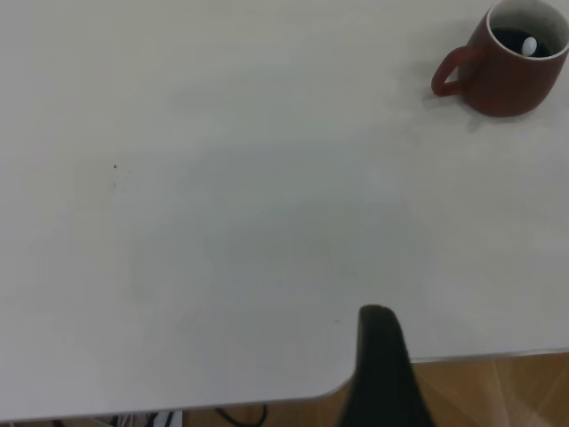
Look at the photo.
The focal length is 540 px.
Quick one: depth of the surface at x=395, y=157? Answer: The camera sees the surface at x=395, y=157 at a depth of 55.1 cm.
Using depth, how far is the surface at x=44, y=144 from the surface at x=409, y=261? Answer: The 3D distance between the surface at x=44, y=144 and the surface at x=409, y=261 comes to 38.0 cm.
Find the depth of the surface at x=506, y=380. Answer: The distance between the camera and the surface at x=506, y=380 comes out to 124.1 cm.
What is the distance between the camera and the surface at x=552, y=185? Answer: The range from the camera to the surface at x=552, y=185 is 53.8 cm.
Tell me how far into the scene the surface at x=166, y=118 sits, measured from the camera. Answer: In camera coordinates, the surface at x=166, y=118 has a depth of 57.2 cm.
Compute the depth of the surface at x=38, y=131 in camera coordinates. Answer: From where the picture was taken, the surface at x=38, y=131 is about 56.4 cm away.
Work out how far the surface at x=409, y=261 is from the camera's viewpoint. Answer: The depth at the surface at x=409, y=261 is 50.2 cm.
